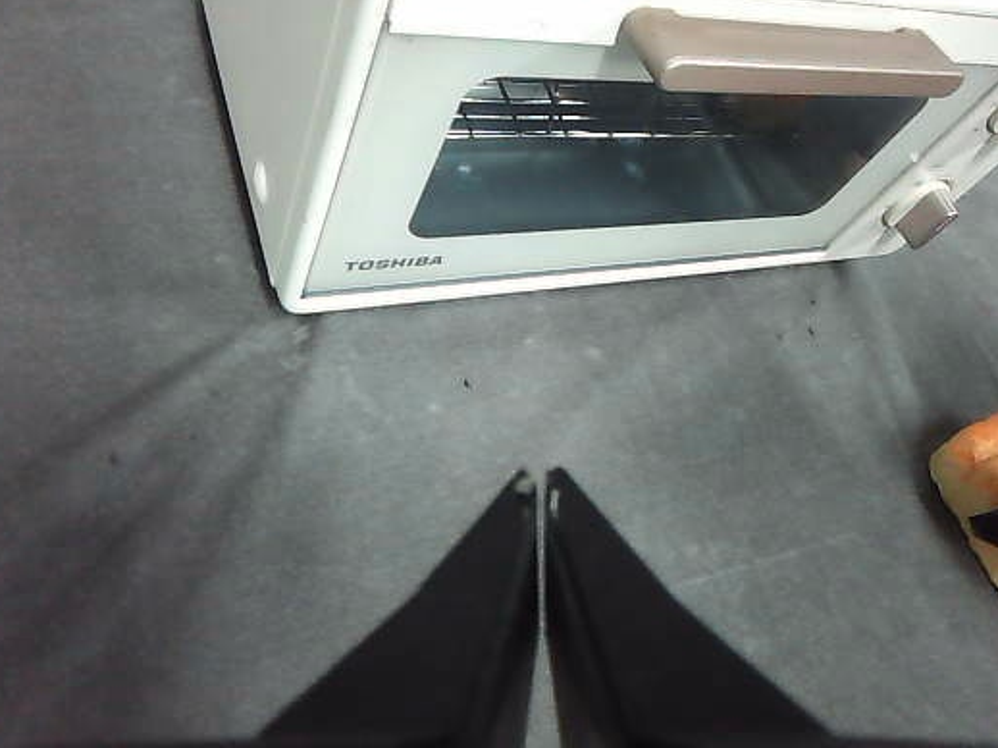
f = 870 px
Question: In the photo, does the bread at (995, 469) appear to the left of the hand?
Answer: Nope

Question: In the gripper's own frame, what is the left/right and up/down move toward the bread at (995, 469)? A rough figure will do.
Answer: 9 in right, 7 in down.

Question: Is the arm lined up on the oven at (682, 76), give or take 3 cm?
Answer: Nope

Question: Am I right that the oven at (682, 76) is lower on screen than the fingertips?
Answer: Nope.

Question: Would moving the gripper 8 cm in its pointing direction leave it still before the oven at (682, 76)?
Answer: Yep

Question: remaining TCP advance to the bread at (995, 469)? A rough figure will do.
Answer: Approx. 11 in.

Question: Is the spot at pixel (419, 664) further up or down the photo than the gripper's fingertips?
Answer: Down.

